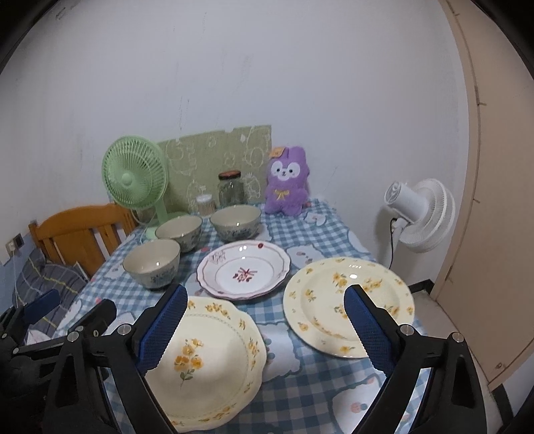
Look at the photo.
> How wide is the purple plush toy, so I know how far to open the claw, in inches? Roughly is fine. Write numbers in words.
five inches
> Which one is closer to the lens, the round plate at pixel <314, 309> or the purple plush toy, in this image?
the round plate
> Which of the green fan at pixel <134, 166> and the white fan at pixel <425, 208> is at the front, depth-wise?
the green fan
